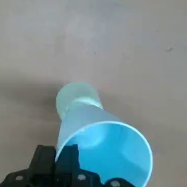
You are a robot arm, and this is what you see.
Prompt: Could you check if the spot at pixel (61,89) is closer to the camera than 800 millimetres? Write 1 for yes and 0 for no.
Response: 1

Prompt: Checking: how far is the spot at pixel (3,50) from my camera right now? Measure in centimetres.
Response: 29.9 centimetres

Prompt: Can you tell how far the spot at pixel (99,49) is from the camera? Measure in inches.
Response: 12.9 inches

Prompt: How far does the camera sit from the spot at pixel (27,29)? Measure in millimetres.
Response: 301 millimetres

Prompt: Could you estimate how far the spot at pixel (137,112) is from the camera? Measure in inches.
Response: 14.2 inches

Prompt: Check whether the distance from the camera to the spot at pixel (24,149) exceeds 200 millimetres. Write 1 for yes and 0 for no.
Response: 1

